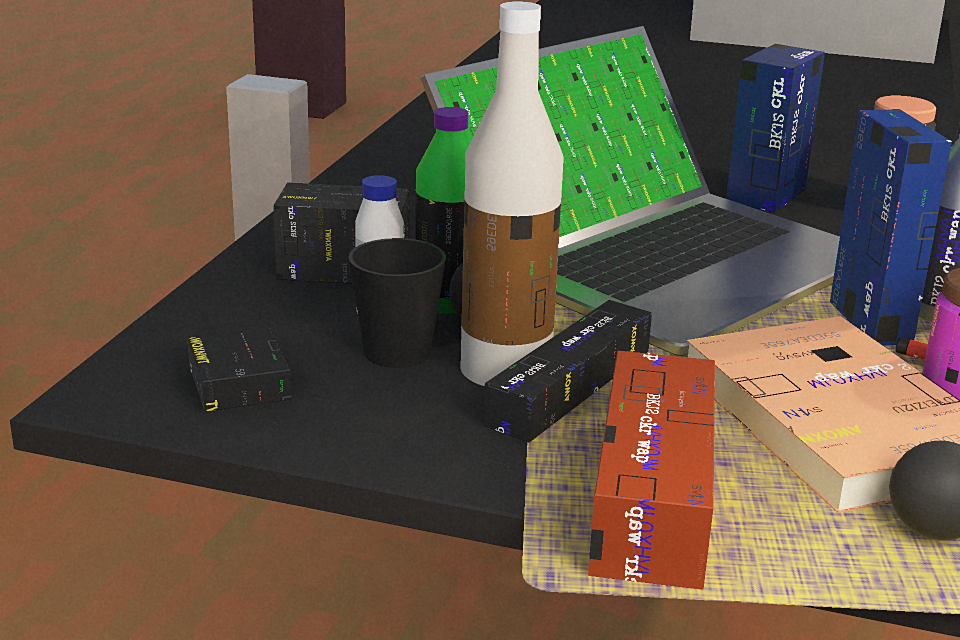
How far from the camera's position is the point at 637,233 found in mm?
1353

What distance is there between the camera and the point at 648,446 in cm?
87.7

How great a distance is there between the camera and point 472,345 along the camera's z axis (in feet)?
3.513

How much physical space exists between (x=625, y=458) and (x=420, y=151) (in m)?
0.824

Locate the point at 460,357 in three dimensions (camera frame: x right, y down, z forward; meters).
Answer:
(-0.017, 0.032, 1.124)

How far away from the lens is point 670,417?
2.996 ft

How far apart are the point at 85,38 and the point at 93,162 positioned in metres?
1.344

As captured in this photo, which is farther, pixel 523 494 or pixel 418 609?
pixel 418 609

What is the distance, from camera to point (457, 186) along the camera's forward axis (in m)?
1.150

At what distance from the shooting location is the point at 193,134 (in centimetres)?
367.5

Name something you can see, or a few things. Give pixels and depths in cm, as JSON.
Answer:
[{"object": "ball", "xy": [928, 489], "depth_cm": 86.5}]

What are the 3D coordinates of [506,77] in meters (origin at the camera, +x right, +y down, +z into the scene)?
(0.020, -0.181, 0.988)

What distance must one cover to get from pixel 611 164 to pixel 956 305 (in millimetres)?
447

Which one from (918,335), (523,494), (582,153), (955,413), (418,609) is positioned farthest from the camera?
(418,609)

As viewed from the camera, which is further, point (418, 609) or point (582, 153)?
point (418, 609)

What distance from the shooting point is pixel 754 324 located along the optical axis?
119.6cm

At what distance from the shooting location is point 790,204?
148.2 cm

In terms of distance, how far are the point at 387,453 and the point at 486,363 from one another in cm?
13.0
